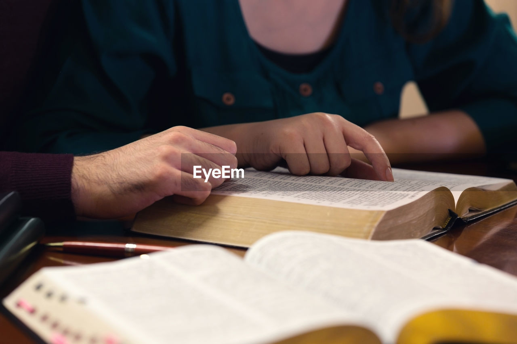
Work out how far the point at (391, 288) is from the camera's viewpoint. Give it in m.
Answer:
0.527 metres
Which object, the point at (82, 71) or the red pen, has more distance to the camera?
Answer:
The point at (82, 71)
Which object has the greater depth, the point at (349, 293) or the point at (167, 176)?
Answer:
The point at (167, 176)
